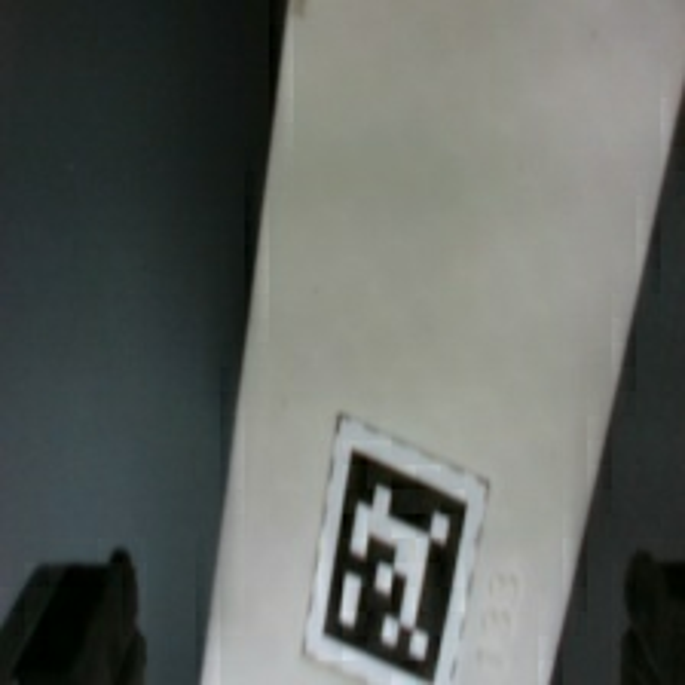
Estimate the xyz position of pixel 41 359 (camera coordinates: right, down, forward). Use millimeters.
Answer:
(-72, 3, 114)

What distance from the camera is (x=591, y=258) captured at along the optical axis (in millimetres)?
77

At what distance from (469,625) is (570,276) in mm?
37

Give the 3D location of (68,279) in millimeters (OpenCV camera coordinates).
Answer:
(-64, -7, 111)

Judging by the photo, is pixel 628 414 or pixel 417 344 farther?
pixel 628 414

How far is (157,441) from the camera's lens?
11.5 centimetres

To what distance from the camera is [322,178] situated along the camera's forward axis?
7.7 cm

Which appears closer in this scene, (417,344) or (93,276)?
(417,344)

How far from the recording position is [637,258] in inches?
3.02

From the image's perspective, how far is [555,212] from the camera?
0.251ft

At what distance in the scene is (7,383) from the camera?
11.4cm

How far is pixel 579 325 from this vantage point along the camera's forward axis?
0.078m

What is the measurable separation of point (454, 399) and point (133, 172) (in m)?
0.076

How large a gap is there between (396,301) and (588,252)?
3.1 centimetres

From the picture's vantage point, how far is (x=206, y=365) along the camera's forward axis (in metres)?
0.112

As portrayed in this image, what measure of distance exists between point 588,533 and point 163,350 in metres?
0.102

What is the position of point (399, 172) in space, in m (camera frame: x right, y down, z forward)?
(0.008, -0.015, 0.077)

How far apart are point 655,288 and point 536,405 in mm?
47

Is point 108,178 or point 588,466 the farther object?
point 108,178

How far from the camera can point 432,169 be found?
0.077 metres

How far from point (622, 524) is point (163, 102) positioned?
0.117m
